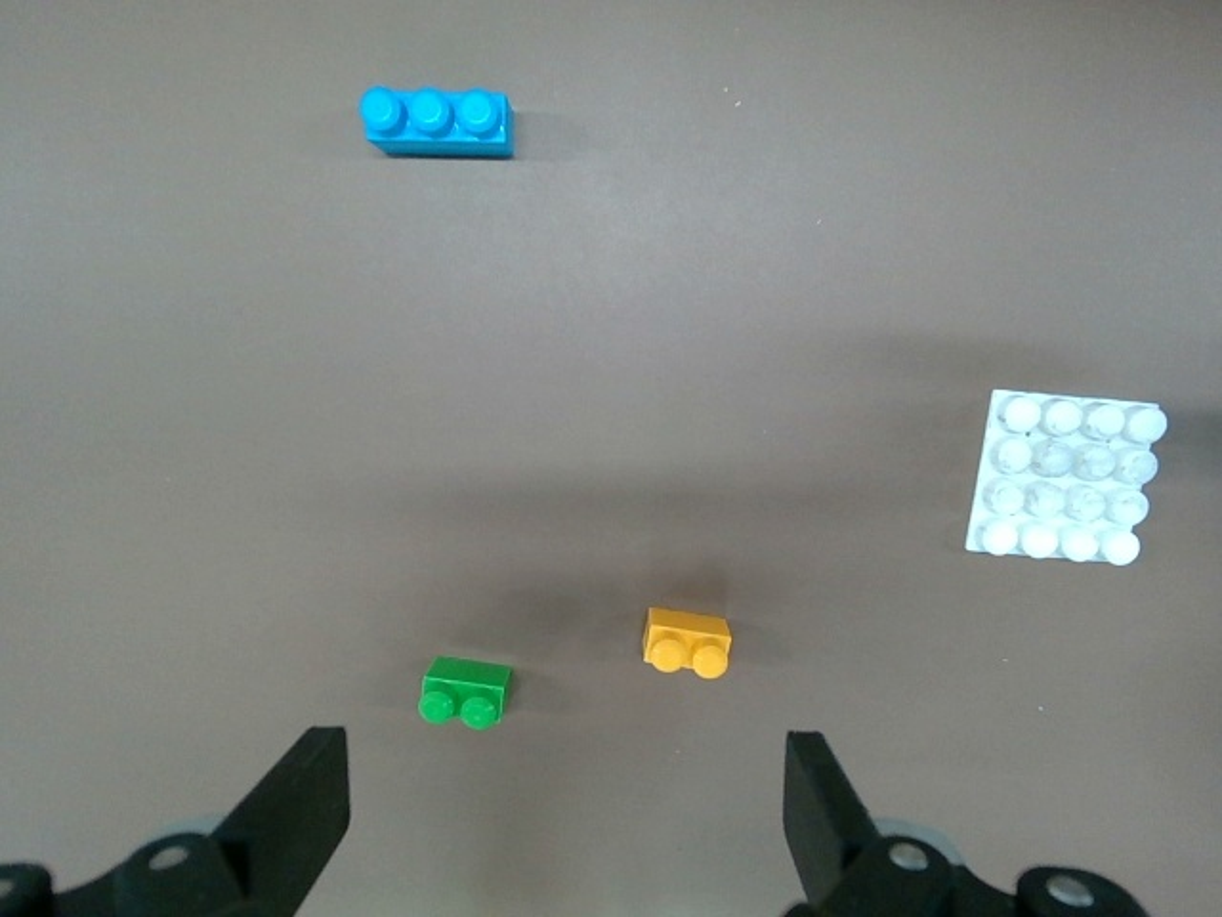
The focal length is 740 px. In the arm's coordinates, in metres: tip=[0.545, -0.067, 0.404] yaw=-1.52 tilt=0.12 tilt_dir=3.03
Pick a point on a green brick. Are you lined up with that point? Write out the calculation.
Green brick: at (464, 688)
Spot straight below the gripper: (613, 435)
Offset right in the image: about -0.117 m
Offset up in the image: about -0.185 m
Image right, in the arm's axes = (cos(yaw), sin(yaw)) = (cos(-1.52), sin(-1.52)) = (0.051, -0.999)
Image up, in the arm's axes = (-sin(yaw), cos(yaw)) = (0.999, 0.051)
Move = offset right * image right + offset up * image up = -0.117 * (0.051, -0.999) + (-0.185) * (0.999, 0.051) = (-0.191, 0.107) m
Target = tip + move = (0.545, -0.067) + (-0.191, 0.107) = (0.354, 0.040) m
Length of the move = sqrt((-0.191)^2 + 0.107^2) = 0.219 m
Lined up (within 0.02 m)? 0.219 >= 0.02, so no
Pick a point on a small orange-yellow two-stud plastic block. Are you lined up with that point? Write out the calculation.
Small orange-yellow two-stud plastic block: at (680, 639)
Spot straight below the gripper: (613, 435)
Offset right in the image: about 0.049 m
Offset up in the image: about -0.149 m
Image right, in the arm's axes = (cos(yaw), sin(yaw)) = (cos(-1.52), sin(-1.52)) = (0.051, -0.999)
Image up, in the arm's axes = (-sin(yaw), cos(yaw)) = (0.999, 0.051)
Move = offset right * image right + offset up * image up = 0.049 * (0.051, -0.999) + (-0.149) * (0.999, 0.051) = (-0.146, -0.057) m
Target = tip + move = (0.545, -0.067) + (-0.146, -0.057) = (0.399, -0.124) m
Length of the move = sqrt((-0.146)^2 + (-0.057)^2) = 0.157 m
Lined up (within 0.02 m)? 0.157 >= 0.02, so no
